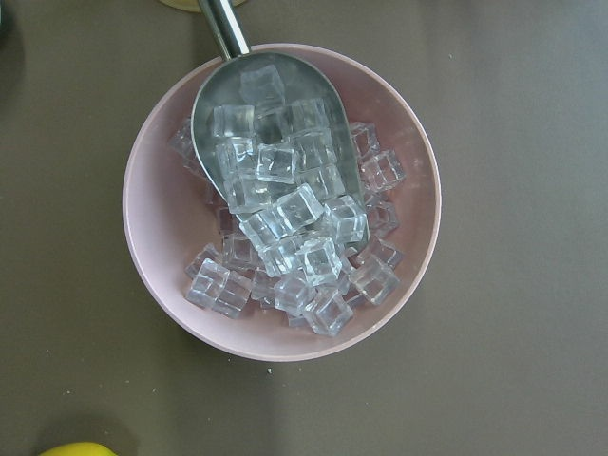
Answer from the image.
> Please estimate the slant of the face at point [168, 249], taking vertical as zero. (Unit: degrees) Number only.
16
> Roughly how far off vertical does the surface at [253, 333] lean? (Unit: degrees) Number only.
15
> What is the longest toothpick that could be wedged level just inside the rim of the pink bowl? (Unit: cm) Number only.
19
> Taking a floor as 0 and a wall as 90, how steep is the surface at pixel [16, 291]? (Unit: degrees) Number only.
0
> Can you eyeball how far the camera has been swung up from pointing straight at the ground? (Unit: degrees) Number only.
3
